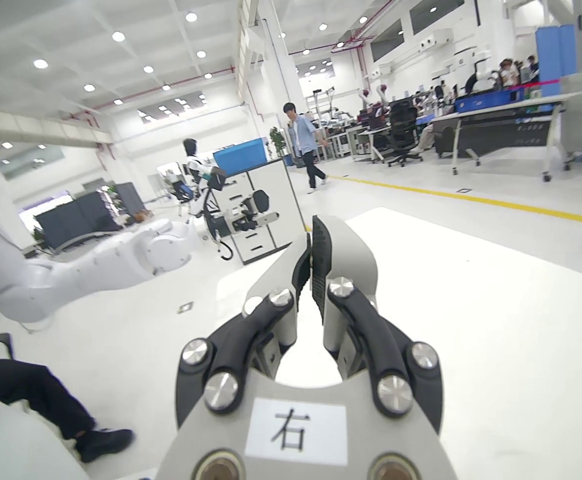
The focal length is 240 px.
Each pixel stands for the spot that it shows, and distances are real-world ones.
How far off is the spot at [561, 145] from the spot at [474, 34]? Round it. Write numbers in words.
three hundred seventy-two centimetres
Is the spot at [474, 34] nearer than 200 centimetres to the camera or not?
nope
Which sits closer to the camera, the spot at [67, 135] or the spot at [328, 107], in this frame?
the spot at [67, 135]
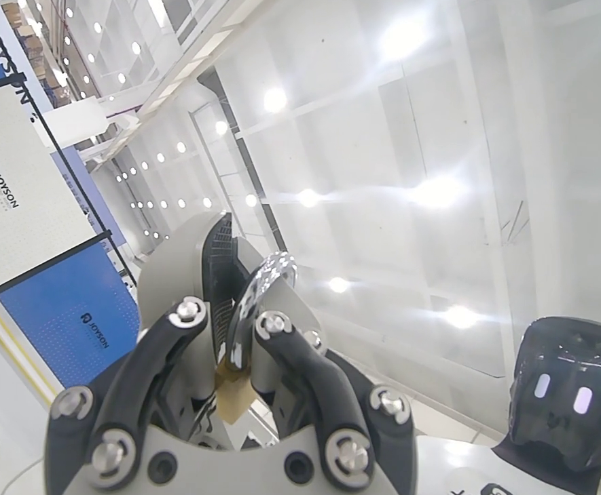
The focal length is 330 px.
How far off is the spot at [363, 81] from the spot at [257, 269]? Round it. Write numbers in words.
four hundred eighty centimetres
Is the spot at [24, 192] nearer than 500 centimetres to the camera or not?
yep
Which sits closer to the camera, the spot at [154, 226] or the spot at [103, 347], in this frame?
the spot at [103, 347]
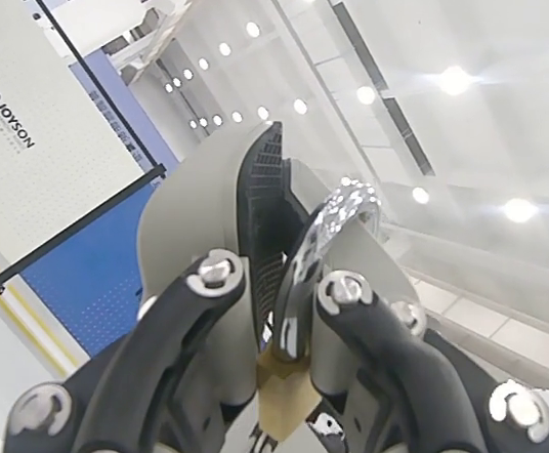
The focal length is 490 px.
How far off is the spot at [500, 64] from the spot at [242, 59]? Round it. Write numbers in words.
four hundred sixty-six centimetres
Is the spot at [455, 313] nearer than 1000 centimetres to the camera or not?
yep
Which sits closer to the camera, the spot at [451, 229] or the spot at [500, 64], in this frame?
the spot at [500, 64]
